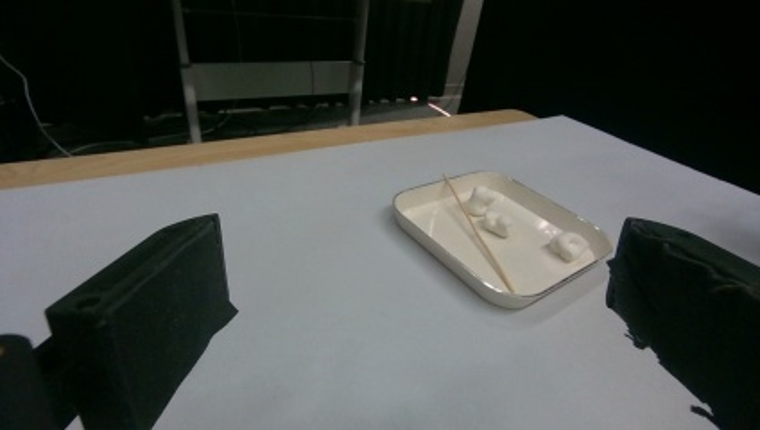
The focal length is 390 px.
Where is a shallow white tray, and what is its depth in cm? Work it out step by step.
Pixel: (431, 219)
Endpoints: (410, 188), (569, 279)
Span in the image = √((569 - 410)² + (279 - 188)²) = 183 px
Physical span ≈ 15.3 cm
Distance from the camera = focal length × physical span / span in the image = 390 × 15.3 / 183 = 32.6 cm
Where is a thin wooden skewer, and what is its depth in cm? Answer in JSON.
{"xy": [495, 262], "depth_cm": 30.9}
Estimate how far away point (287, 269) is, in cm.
28.0
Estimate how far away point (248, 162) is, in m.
0.411
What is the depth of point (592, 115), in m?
1.048
